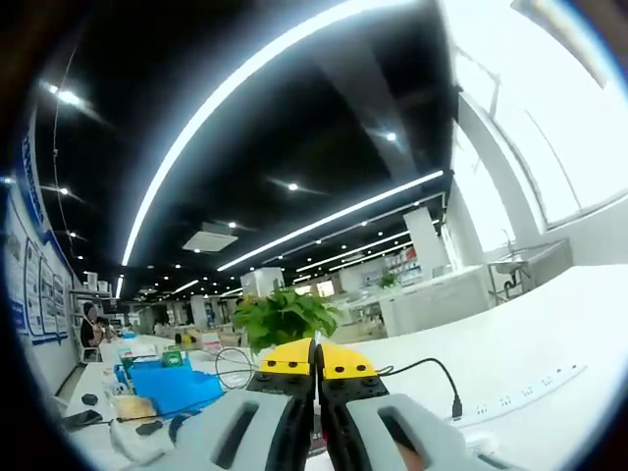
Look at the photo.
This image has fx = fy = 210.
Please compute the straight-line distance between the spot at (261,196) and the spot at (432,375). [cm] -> 334.8 centimeters.
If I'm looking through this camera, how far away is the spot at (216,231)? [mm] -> 3519 millimeters.
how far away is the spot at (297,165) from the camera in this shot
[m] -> 2.828 meters.
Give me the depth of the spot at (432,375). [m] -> 0.364 meters.
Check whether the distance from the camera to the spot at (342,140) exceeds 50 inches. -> Yes.
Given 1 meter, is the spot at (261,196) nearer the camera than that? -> No.
